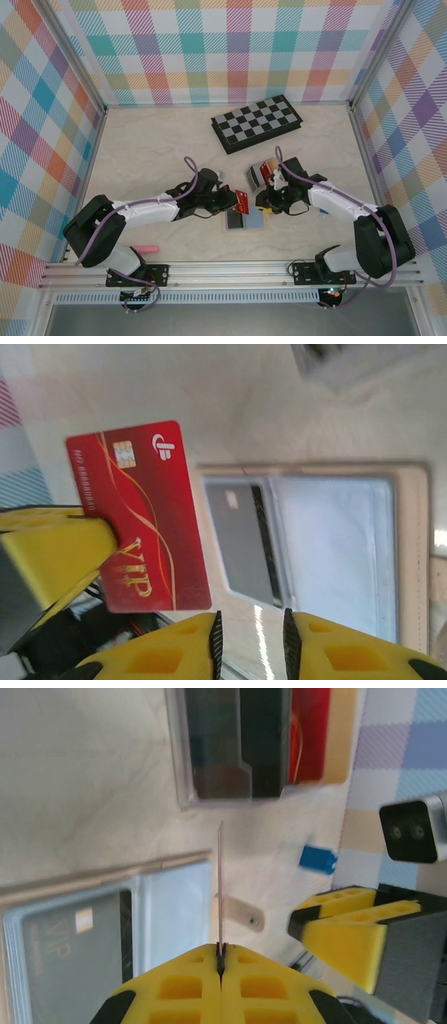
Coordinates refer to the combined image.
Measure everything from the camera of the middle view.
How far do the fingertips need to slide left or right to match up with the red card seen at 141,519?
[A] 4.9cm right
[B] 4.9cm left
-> [B]
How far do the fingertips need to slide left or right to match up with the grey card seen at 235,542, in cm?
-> 1.0cm left
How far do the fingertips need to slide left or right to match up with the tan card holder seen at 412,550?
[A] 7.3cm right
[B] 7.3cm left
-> [A]
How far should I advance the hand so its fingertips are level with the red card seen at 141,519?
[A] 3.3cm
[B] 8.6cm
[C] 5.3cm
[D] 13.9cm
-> [C]
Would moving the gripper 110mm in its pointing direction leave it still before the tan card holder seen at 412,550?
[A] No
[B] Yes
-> [A]
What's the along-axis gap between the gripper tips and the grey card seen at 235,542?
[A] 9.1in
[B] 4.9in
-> [B]
